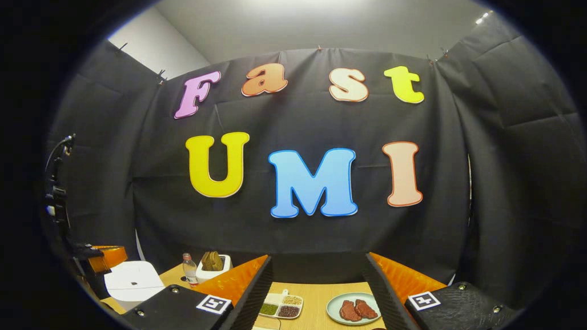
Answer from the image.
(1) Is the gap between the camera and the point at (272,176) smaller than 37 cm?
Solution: No
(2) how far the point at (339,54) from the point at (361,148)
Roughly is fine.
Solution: approx 65 cm
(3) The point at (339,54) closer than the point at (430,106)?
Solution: No
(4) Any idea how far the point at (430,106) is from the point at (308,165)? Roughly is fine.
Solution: Roughly 72 cm in a straight line.
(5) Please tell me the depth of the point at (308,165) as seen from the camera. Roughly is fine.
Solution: About 74 cm from the camera.
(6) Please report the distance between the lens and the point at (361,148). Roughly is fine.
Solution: Close to 72 cm.
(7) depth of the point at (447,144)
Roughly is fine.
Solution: I'd say 64 cm.
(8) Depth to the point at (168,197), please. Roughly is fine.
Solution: Approximately 78 cm.
